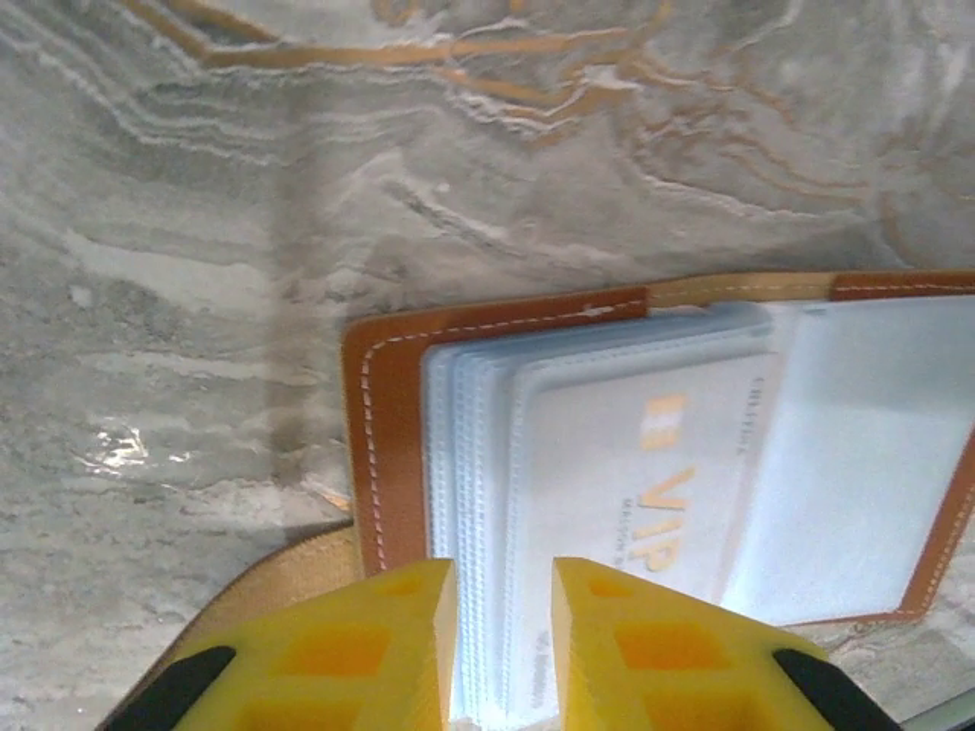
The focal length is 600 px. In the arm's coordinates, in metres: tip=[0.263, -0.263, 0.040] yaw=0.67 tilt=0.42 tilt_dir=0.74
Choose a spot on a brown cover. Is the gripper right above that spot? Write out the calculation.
Brown cover: pixel (384, 349)
Spot straight below the gripper: (460, 519)
Error right in the picture ≈ -0.010 m
Error up in the picture ≈ 0.032 m
Picture right, in the arm's axes = (cos(yaw), sin(yaw)) = (cos(0.67), sin(0.67)) = (0.784, 0.621)
Picture up, in the arm's axes = (-sin(yaw), cos(yaw)) = (-0.621, 0.784)
Move = error right * picture right + error up * picture up = -0.010 * (0.784, 0.621) + 0.032 * (-0.621, 0.784) = (-0.028, 0.019) m
New position = tip + move = (0.263, -0.263) + (-0.028, 0.019) = (0.235, -0.244) m
Distance to move = sqrt((-0.028)^2 + 0.019^2) = 0.034 m
Lined up (within 0.02 m)? 0.034 >= 0.02, so no
